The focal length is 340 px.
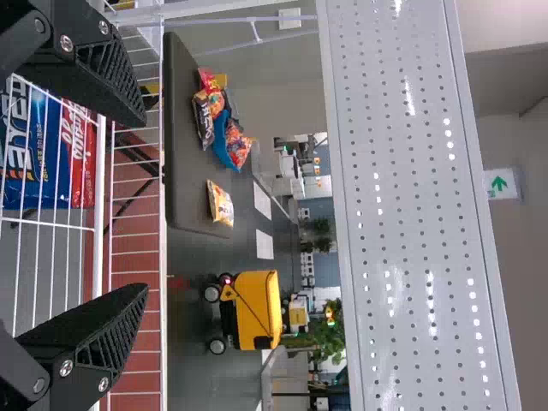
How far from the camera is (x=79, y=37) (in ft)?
0.37

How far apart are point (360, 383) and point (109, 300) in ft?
1.16

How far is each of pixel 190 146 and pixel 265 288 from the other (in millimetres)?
2251

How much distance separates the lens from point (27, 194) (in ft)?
1.44

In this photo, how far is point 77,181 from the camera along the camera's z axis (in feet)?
1.59

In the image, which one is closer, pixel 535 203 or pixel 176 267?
pixel 535 203

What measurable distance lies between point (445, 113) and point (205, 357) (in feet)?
11.09

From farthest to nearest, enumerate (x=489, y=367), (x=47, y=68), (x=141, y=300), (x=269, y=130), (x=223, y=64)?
(x=269, y=130), (x=223, y=64), (x=489, y=367), (x=141, y=300), (x=47, y=68)

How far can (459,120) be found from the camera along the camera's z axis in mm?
438

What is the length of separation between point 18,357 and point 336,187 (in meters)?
0.39

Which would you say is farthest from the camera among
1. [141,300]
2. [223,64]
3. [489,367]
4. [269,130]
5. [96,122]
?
[269,130]

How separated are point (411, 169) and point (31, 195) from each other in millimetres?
500

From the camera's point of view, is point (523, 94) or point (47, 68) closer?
point (47, 68)

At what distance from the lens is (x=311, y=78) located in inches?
70.96

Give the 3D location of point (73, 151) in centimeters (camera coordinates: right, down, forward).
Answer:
(-29.3, -7.4, 47.9)

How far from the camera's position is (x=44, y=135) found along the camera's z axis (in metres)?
0.44

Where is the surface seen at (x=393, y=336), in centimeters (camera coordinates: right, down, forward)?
(13.7, 15.9, 39.9)

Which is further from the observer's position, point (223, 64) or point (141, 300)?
point (223, 64)

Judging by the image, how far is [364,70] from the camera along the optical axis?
1.535 ft

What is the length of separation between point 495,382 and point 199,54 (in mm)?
1843

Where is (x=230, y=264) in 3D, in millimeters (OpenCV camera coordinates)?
(-596, 771, 4283)

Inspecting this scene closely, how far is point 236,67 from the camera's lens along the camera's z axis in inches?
71.78

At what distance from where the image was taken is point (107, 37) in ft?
0.42
